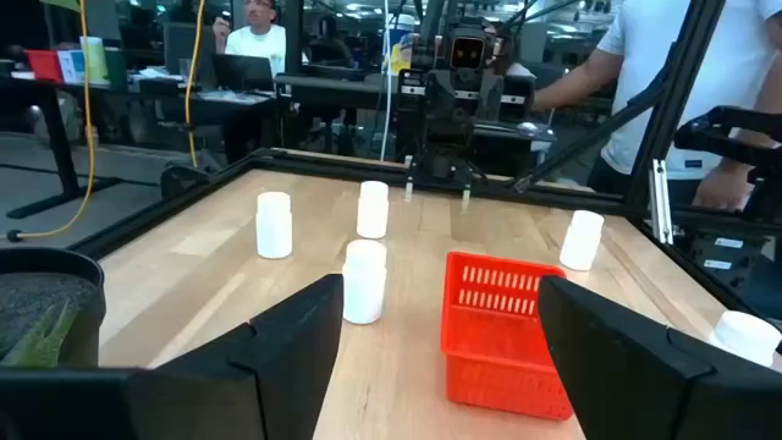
- the dark pot seen at [22, 260] side relative to gripper (left/right): Left.
- the red basket seen at [501, 373] along-axis distance ahead of gripper: 12.9 cm.
- distance from fingertips to the plant pot seen at [44, 273]: 27.2 cm.
- fingertip approach offset of the dark pot seen at [22, 260]: 12.7 cm.
- the small succulent seen at [33, 353] horizontal side vs hand: Left.
